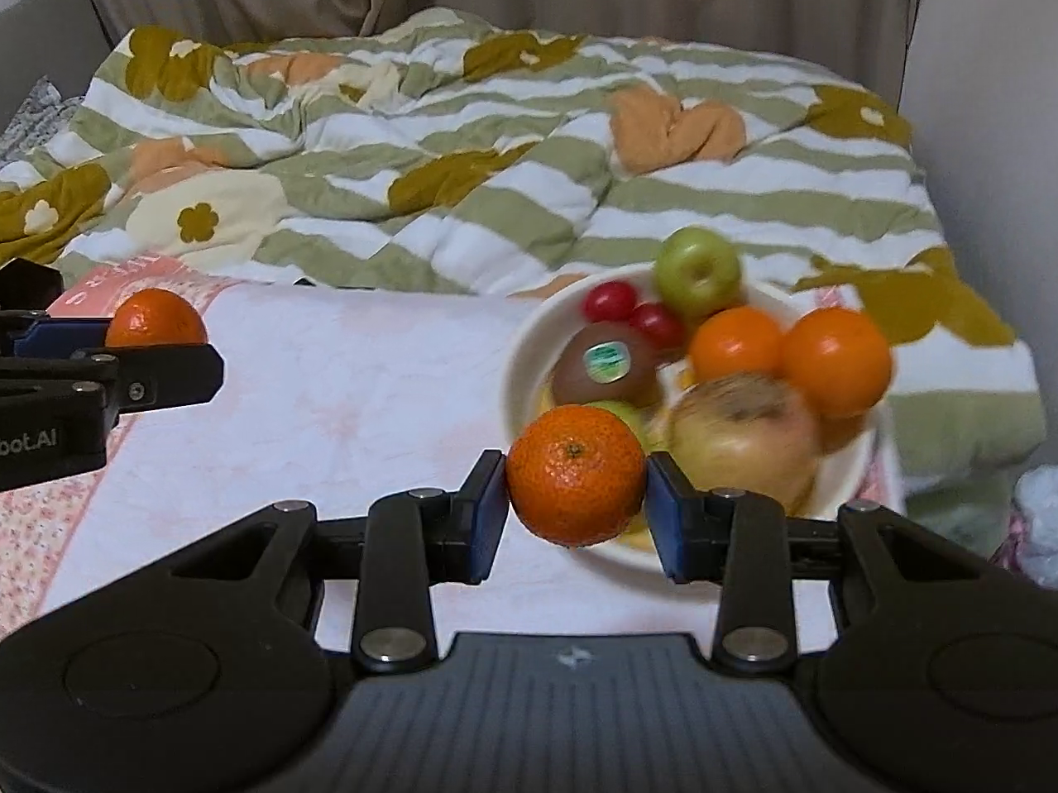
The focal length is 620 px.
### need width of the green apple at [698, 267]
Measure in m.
About 0.050 metres, judging by the image.

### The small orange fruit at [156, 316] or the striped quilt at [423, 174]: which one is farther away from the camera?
The more distant is the striped quilt.

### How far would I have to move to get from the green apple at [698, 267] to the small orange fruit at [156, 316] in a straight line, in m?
roughly 0.268 metres

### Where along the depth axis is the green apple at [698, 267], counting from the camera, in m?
0.338 metres from the camera.

